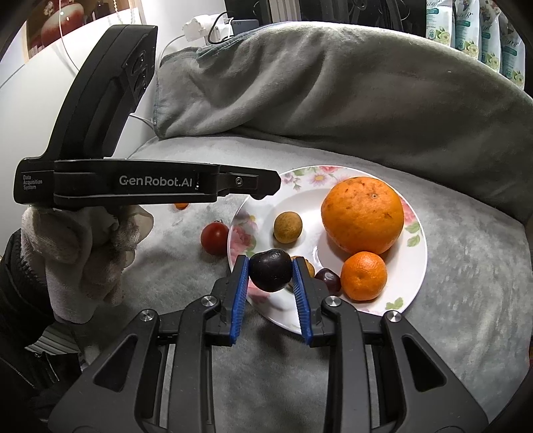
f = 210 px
How far away from the viewer does the small mandarin at (364, 276) sit? No need to be exact. Say it as you would aloud.
One hundred twenty-six millimetres.
How far away from the viewer does the dark plum at (270, 270) sit? No need to be exact. Say it as you would aloud.
One hundred thirteen millimetres.
How far away from the viewer does the red tomato at (215, 238) sit? No need to be exact. Say it as you would aloud.
One hundred eighty-nine millimetres.
How far away from the viewer does the floral plate at (417, 252) sit? No need to be exact. Say it as you would aloud.
One hundred forty millimetres.
How far away from the viewer does the yellow-brown fruit at (287, 227) sit? No need to be exact. Say it as you would aloud.
One hundred eighty-three millimetres.
How far away from the viewer does the grey cushion at (333, 86) sit? No need to be exact. Say it as you would aloud.
Two hundred eighteen millimetres.
Tell me if the yellow-brown fruit at (287, 227) is wider than 50 millimetres. Return a boolean.
False
